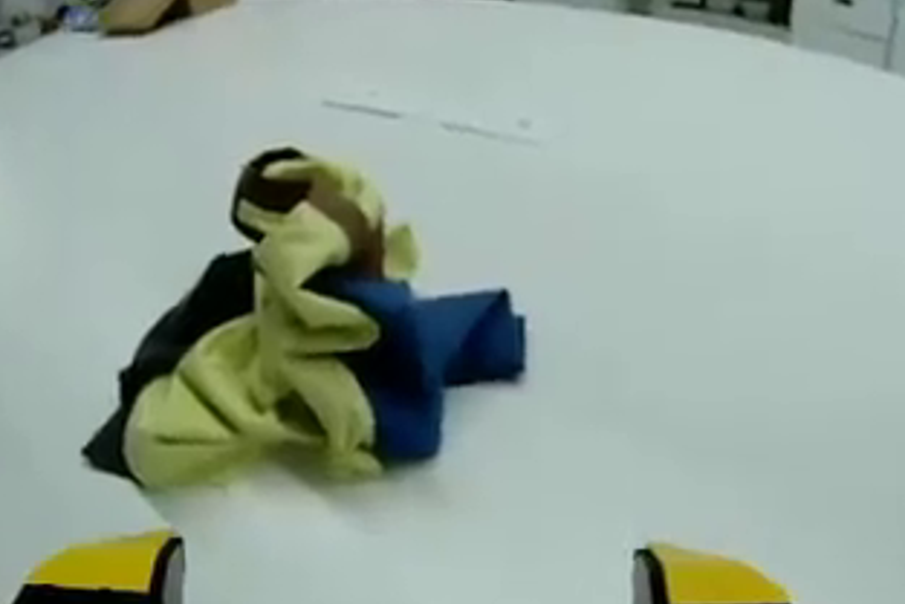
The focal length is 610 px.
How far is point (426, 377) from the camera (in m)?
0.274
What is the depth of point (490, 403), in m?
0.316
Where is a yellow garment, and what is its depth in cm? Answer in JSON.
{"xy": [258, 385], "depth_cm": 29.1}
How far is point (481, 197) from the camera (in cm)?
49.5
